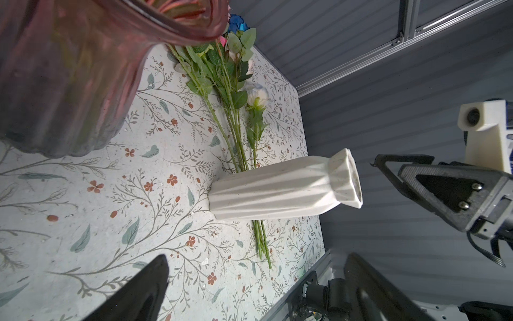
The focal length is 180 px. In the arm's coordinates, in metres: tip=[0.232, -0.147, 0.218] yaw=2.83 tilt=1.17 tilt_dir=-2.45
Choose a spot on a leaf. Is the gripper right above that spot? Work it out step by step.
Leaf: at (79, 245)
Where the gripper would land: (115, 257)
Gap right in the image ≈ -0.035 m
Gap up in the image ≈ 0.011 m
Image right, in the arm's axes = (cos(yaw), sin(yaw)) = (cos(2.83), sin(2.83)) = (-0.952, 0.307)
Image up, in the arm's axes = (-sin(yaw), cos(yaw)) = (-0.307, -0.952)
Move = gap right × image right + gap up × image up = -0.035 × (-0.952, 0.307) + 0.011 × (-0.307, -0.952) = (0.030, -0.021) m
New position = tip + move = (0.232, -0.147) + (0.030, -0.021) = (0.262, -0.168) m
Length of the move = √(0.030² + (-0.021)²) = 0.037 m
Lined up (within 0.02 m)? 0.037 ≥ 0.02, so no
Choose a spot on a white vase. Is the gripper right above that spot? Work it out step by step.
White vase: at (302, 186)
Where the gripper would land: (115, 257)
Gap right in the image ≈ 0.127 m
Gap up in the image ≈ 0.073 m
Image right, in the arm's axes = (cos(yaw), sin(yaw)) = (cos(2.83), sin(2.83)) = (-0.952, 0.307)
Image up, in the arm's axes = (-sin(yaw), cos(yaw)) = (-0.307, -0.952)
Move = gap right × image right + gap up × image up = 0.127 × (-0.952, 0.307) + 0.073 × (-0.307, -0.952) = (-0.143, -0.031) m
New position = tip + move = (0.232, -0.147) + (-0.143, -0.031) = (0.089, -0.178) m
Length of the move = √((-0.143)² + (-0.031)²) = 0.146 m
Lined up (within 0.02 m)? 0.146 ≥ 0.02, so no
